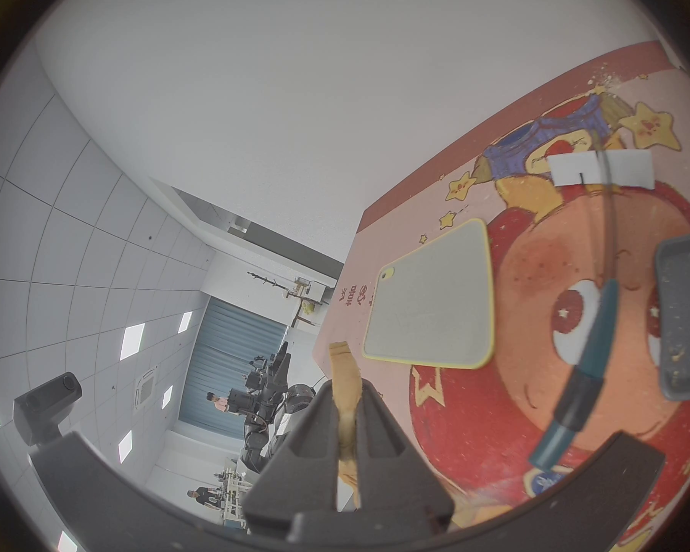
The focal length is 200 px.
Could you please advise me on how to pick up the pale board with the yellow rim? Grip it firmly by its rim and lift it slowly so that it stays level.
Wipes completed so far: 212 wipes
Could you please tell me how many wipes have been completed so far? So far, 212 wipes have been completed.
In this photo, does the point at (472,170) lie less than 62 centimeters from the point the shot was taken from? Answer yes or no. Yes
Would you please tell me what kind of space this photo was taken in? An indoor room with ceiling panel lights
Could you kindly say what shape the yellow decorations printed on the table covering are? Stars
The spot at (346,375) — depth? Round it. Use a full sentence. Seen from the camera, the spot at (346,375) lies at a depth of 8 centimeters.
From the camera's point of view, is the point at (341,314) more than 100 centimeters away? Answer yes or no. No
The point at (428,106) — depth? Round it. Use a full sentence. The camera is separated from the point at (428,106) by 31 centimeters.
